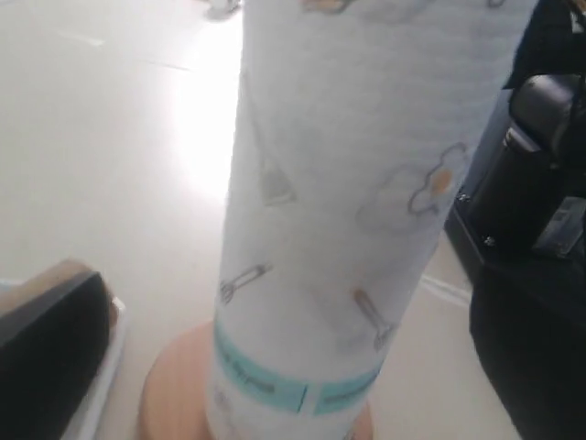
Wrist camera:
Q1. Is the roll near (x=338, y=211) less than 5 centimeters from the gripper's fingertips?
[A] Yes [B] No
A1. A

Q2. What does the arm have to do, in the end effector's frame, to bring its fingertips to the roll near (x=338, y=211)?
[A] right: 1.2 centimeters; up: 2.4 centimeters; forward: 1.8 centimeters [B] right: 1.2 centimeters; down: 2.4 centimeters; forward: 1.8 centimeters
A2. A

